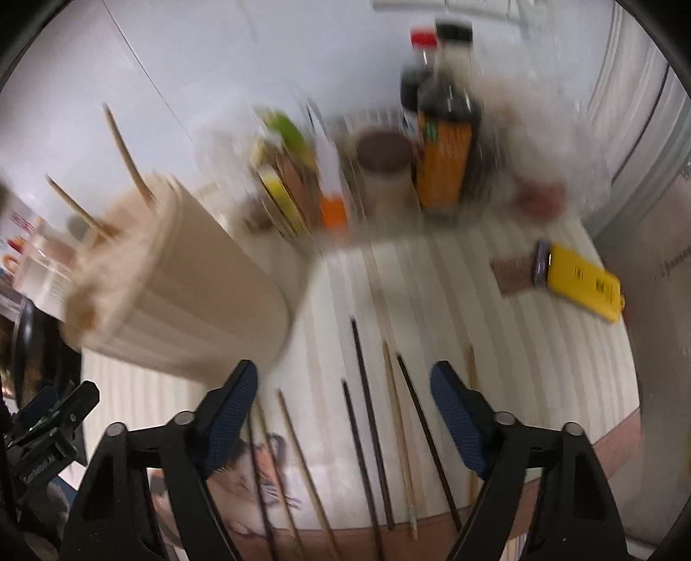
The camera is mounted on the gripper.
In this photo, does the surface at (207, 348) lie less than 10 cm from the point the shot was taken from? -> No.
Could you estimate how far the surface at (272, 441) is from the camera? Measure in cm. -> Somewhere near 26.1 cm.
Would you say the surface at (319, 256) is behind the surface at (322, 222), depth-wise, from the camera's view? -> Yes.
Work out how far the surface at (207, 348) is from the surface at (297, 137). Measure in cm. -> ~22.2 cm
